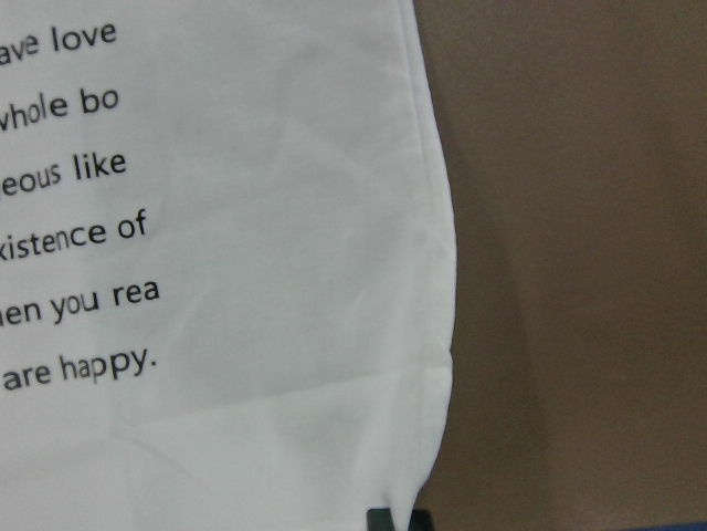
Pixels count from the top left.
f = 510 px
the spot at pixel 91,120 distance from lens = 17.9 cm
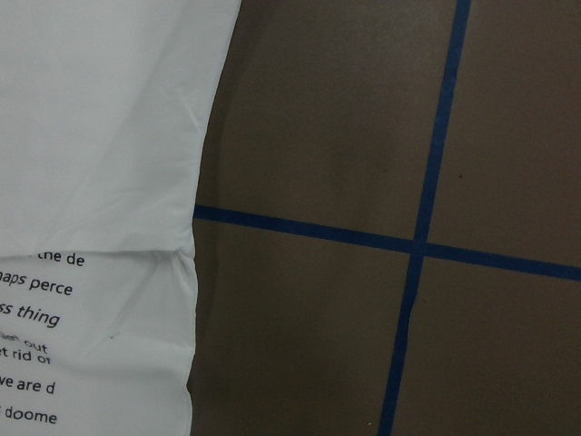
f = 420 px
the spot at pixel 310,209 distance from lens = 30.9 cm
